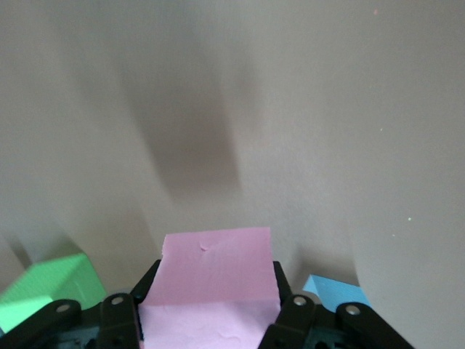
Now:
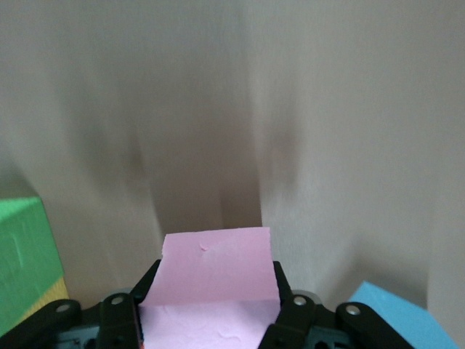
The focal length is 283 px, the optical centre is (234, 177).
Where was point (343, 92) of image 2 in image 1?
[265, 160]
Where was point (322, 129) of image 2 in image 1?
[257, 184]
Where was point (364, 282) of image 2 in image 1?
[311, 275]
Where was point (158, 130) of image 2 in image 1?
[152, 201]
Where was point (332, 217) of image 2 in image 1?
[278, 236]
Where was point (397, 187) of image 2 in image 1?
[316, 211]
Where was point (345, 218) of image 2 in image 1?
[287, 236]
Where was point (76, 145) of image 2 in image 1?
[102, 218]
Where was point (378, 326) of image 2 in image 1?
on the gripper
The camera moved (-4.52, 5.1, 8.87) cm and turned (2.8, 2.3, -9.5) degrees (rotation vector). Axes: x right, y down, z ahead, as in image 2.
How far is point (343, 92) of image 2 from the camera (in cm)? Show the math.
Same point in image 1: (265, 160)
Lens distortion: small
With the camera's turn undone = (265, 160) rotated by (-2.8, -2.3, 9.5) degrees = (255, 178)
Disparity in x = 255 - 343 = -88 px
Pixels from centre = 255 - 234 = 21 px
Depth = (focal length * move right - pixels from centre * move ahead) / disparity = (283 * (-4.52) - 21 * 8.87) / (-88) = (-1279.16 - 186.27) / (-88) = -1465.43 / (-88) = 16.7 cm
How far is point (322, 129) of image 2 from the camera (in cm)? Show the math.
Same point in image 1: (257, 184)
Lens distortion: small
With the camera's turn undone = (257, 184) rotated by (-2.8, -2.3, 9.5) degrees = (243, 201)
Disparity in x = 243 - 322 = -79 px
Pixels from centre = 243 - 234 = 9 px
Depth = (focal length * move right - pixels from centre * move ahead) / disparity = (283 * (-4.52) - 9 * 8.87) / (-79) = (-1279.16 - 79.83) / (-79) = -1358.99 / (-79) = 17.2 cm
